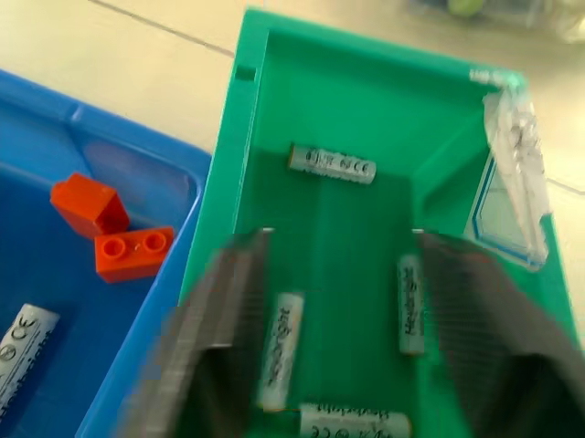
[request] A horizontal line sweeps up the photo from the bottom edge. Which of the silver battery at pixel <313, 160> or the long orange toy brick at pixel <132, 255> does it touch first?
[reply] the long orange toy brick
[request] If a laser pointer held at the long orange toy brick at pixel <132, 255> put its dot on the silver battery at pixel <313, 160>, in which direction across the image was it shining, right or left?
[reply] right
[request] If this photo were flipped horizontally, left to right, would the long orange toy brick at pixel <132, 255> be on the right or left side of the silver battery at pixel <313, 160>?
[reply] right
